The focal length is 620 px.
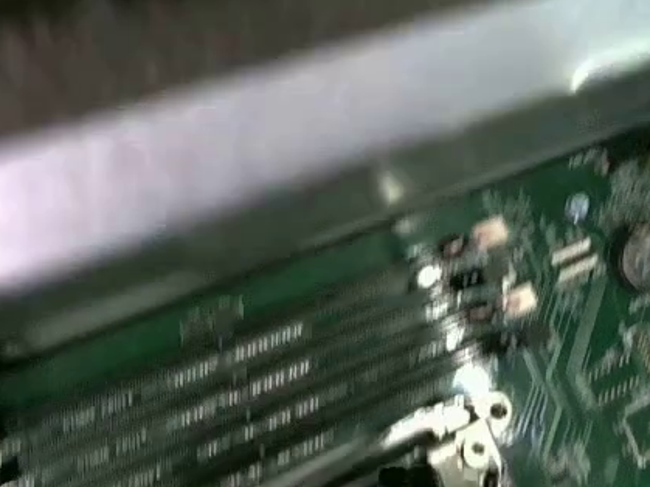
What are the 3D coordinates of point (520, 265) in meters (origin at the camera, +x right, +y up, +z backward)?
(0.061, -0.007, -0.188)

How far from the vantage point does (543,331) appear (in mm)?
186

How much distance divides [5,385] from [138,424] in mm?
34

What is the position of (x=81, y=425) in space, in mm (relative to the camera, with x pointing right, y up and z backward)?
(-61, -46, -159)

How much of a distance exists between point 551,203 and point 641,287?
39 millimetres

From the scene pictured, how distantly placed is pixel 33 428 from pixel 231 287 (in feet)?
0.197

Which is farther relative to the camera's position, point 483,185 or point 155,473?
point 483,185

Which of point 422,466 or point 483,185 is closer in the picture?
point 422,466

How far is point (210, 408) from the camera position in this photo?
16.5cm

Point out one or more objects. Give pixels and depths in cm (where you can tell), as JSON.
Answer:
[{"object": "cover", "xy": [466, 430], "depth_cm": 17.2}, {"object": "case wall", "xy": [273, 140]}]

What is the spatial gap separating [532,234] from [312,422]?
0.291 feet

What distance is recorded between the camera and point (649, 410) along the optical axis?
188 mm

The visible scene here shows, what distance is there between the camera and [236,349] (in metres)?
0.168

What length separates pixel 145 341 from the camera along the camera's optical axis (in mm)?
166

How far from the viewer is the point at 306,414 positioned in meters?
0.168

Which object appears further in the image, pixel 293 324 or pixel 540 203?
pixel 540 203

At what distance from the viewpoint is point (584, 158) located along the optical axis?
0.198 meters

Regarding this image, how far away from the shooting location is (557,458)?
180 mm
